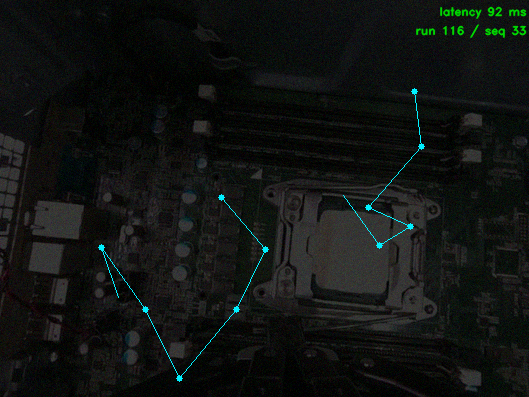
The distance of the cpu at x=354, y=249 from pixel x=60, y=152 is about 16.8 cm.
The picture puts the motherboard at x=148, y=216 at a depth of 18.7 cm.
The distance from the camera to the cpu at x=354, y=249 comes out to 18.0 cm.
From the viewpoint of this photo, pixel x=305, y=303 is 18.1 cm away.
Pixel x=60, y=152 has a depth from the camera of 17.5 cm.
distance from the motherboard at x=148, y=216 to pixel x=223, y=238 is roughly 4.5 cm
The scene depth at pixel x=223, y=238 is 18.5 cm.
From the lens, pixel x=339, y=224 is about 18.1 cm away.
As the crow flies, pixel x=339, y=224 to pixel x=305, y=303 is 4.7 cm.
